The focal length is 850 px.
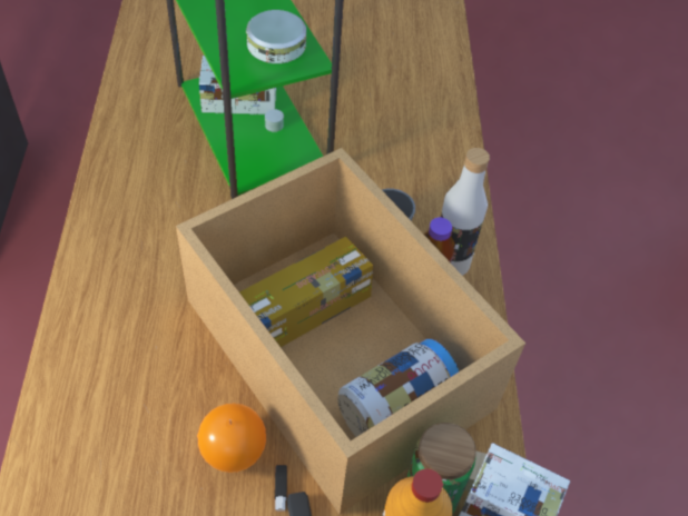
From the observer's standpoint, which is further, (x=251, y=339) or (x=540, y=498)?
(x=251, y=339)

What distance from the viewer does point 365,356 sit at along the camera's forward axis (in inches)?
46.33

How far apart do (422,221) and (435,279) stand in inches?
9.94

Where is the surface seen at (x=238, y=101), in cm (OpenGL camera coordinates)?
(-17.7, 26.3, -142.2)

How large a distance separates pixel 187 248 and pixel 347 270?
8.84 inches

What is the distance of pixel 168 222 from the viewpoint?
1.303 meters

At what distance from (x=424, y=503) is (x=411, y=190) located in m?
0.631

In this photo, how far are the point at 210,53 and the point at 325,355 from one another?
46.3 centimetres

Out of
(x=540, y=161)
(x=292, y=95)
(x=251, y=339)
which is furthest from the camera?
(x=540, y=161)

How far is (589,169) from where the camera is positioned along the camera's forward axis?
2493 mm

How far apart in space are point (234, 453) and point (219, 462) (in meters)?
0.022

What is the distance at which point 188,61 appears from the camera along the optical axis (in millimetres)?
1528

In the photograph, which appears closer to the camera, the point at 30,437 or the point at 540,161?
the point at 30,437

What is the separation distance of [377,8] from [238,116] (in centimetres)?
40.6

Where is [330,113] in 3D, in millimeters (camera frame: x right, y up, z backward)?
(-21, 218, -1283)

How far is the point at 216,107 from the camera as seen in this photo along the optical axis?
1.432 meters

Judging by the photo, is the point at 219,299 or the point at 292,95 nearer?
the point at 219,299

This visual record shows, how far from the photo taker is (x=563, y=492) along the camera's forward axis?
2.916 ft

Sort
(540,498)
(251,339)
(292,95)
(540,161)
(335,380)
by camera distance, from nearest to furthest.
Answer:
(540,498), (251,339), (335,380), (292,95), (540,161)

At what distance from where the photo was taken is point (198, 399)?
1.127 m

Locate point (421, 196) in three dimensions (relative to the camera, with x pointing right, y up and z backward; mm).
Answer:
(125, 100, -1364)

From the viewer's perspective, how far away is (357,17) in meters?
1.631

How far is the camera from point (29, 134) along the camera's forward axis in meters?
2.456
